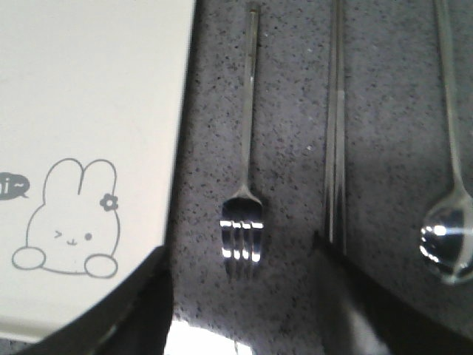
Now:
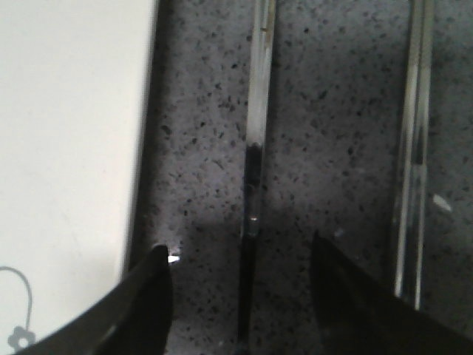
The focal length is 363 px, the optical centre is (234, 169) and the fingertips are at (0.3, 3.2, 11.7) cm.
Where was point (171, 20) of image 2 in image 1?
[200, 25]
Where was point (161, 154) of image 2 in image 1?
[195, 95]
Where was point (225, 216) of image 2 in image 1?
[232, 127]
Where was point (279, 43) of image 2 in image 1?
[260, 35]
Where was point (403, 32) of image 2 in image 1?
[328, 26]
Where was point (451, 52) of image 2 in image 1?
[355, 35]
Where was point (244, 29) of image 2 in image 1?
[241, 28]
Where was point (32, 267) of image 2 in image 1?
[117, 158]
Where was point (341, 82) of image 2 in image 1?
[296, 53]
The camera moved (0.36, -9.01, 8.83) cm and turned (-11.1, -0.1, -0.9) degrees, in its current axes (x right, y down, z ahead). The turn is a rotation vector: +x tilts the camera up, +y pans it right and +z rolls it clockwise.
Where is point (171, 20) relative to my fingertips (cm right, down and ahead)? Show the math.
Match in image 1: (200, 25)
Lens distortion: small
Without the rotation = (200, 25) rotated by (11.1, 0.1, 0.9) degrees = (200, -65)
Shift in y = -65 − 20 = -85 px
Pixels from centre = -65 − 169 = -234 px
Depth = (focal length × move down − pixels from centre × move ahead) ÷ shift = (363 × (-9.01) − (-234) × 8.83) ÷ (-85) = (-3270.63 − (-2066.22)) ÷ (-85) = -1204.41 ÷ (-85) = 14.2 cm
Right of the camera = (x − centre x) × depth ÷ focal length = (171 − 234) × 14.2 ÷ 363 = -2.5 cm
Down from the camera = (y − centre y) × depth ÷ focal length = (20 − 169) × 14.2 ÷ 363 = -5.8 cm
Offset = (right, down, depth) − fingertips = (-2.5, -5.8, 14.2) − (0.3, 3.2, 11.7) = (-2.8, -9.0, 2.5) cm
Would closing now pinch that exact spot? no
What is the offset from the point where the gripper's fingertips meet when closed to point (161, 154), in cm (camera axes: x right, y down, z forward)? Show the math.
Match in image 1: (195, 95)
Lens distortion: small
Without the rotation = (195, 95) rotated by (11.1, 0.1, 0.9) degrees = (195, 17)
Shift in y = 17 − 154 = -137 px
Pixels from centre = 17 − 169 = -152 px
Depth = (focal length × move down − pixels from centre × move ahead) ÷ shift = (363 × (-9.01) − (-152) × 8.83) ÷ (-137) = (-3270.63 − (-1342.16)) ÷ (-137) = -1928.47 ÷ (-137) = 14.1 cm
Right of the camera = (x − centre x) × depth ÷ focal length = (161 − 234) × 14.1 ÷ 363 = -2.8 cm
Down from the camera = (y − centre y) × depth ÷ focal length = (154 − 169) × 14.1 ÷ 363 = -0.6 cm
Offset = (right, down, depth) − fingertips = (-2.8, -0.6, 14.1) − (0.3, 3.2, 11.7) = (-3.1, -3.8, 2.4) cm
Would closing now pinch that exact spot? no
